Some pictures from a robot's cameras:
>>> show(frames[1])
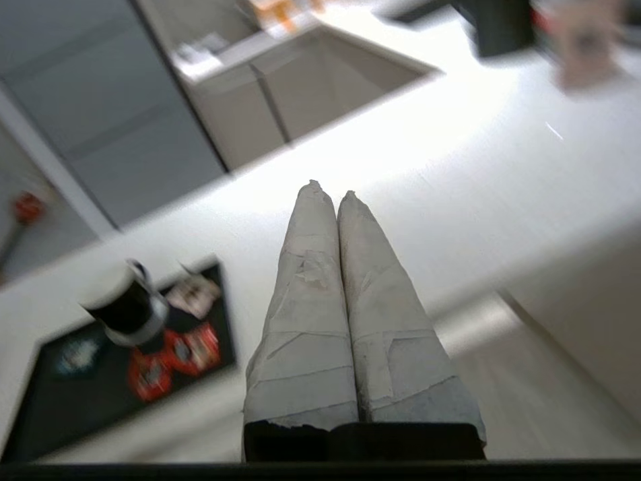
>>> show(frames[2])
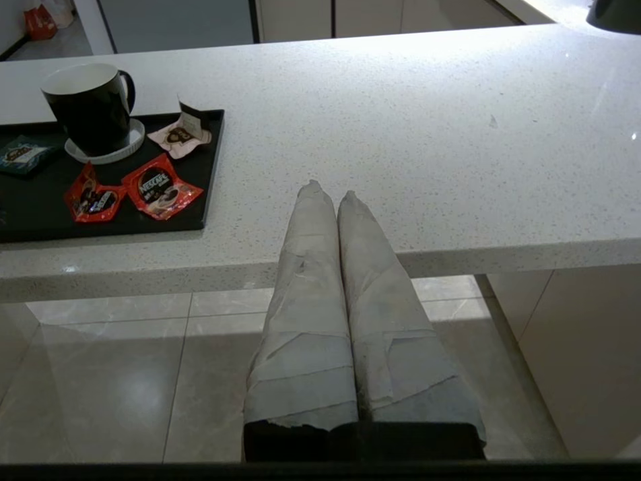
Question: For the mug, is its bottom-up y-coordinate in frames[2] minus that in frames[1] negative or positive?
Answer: Positive

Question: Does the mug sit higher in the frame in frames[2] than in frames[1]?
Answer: Yes

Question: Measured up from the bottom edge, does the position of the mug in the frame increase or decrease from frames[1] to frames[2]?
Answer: Increase

